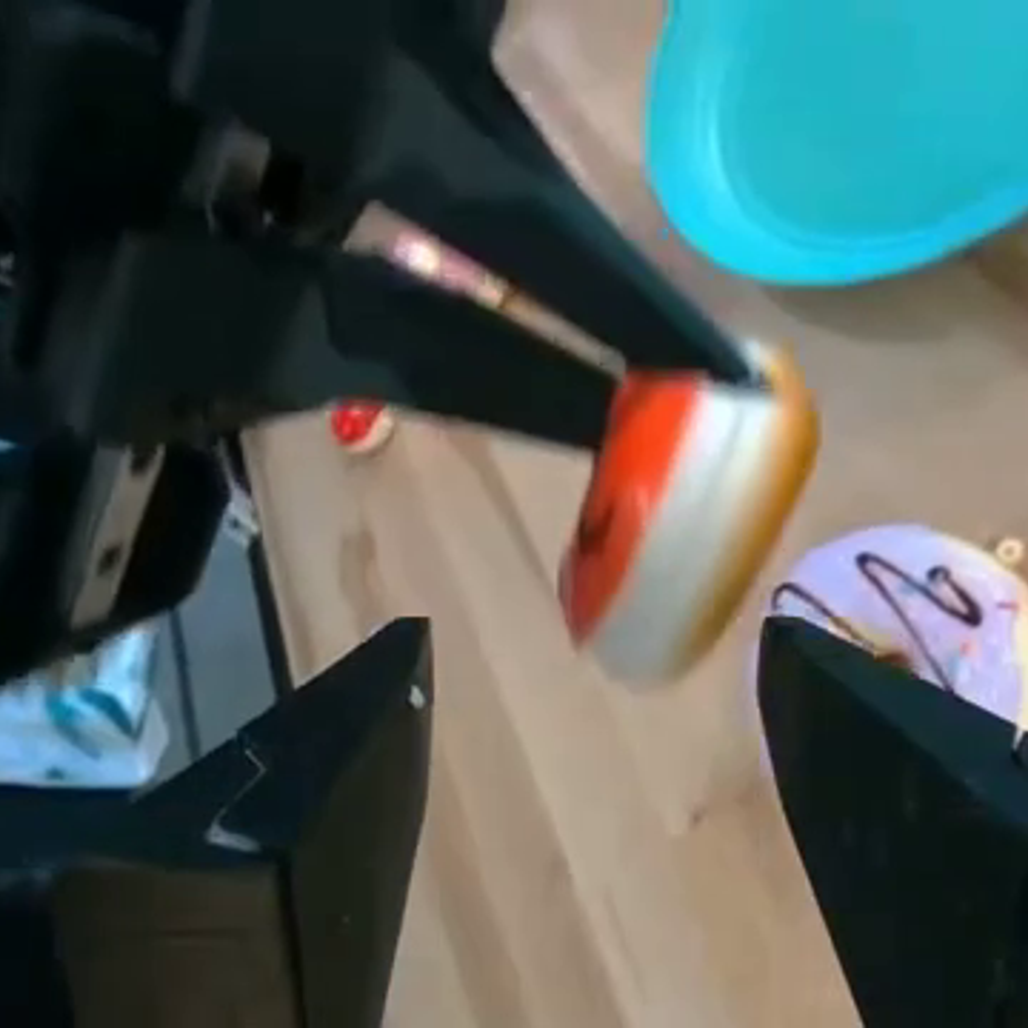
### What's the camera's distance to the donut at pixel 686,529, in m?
0.105 meters.

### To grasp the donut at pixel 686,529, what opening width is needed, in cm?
2.3 centimeters.

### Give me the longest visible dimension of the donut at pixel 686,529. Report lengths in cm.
3.8 centimeters.

